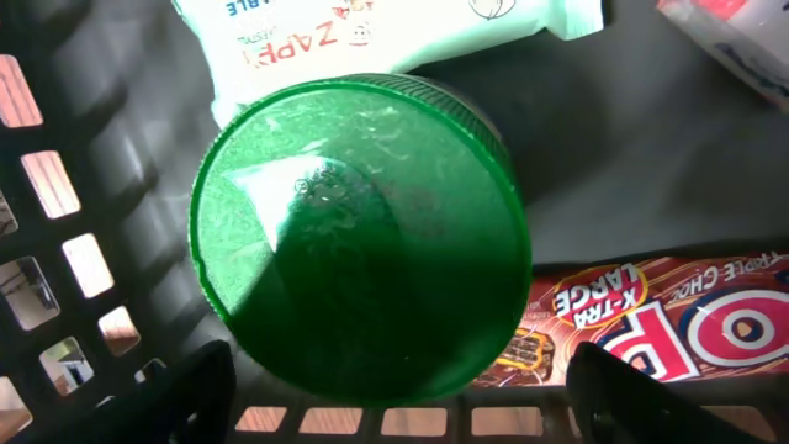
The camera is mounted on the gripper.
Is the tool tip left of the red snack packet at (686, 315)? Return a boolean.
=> true
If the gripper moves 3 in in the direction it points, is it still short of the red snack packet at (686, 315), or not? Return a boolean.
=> false
